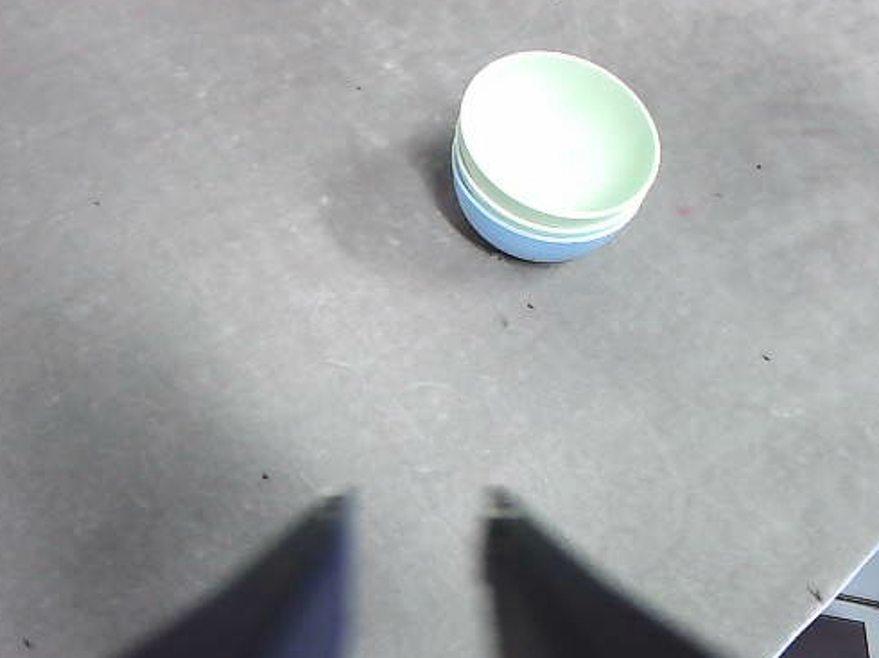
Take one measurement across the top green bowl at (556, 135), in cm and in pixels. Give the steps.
True span ≈ 13.7 cm
Edge pixels: (460, 136), (657, 136)
Span in the image = 657 - 460 = 197 px
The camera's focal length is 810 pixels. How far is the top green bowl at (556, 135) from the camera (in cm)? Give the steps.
Distance from the camera = focal length * true span / span in the image = 810 * 13.7 / 197 = 56.3 cm
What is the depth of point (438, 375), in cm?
53.1
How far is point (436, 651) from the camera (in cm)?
44.0
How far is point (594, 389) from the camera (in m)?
0.541
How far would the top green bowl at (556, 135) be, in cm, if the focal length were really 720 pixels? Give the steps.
Distance from the camera = focal length * true span / span in the image = 720 * 13.7 / 197 = 50.1 cm
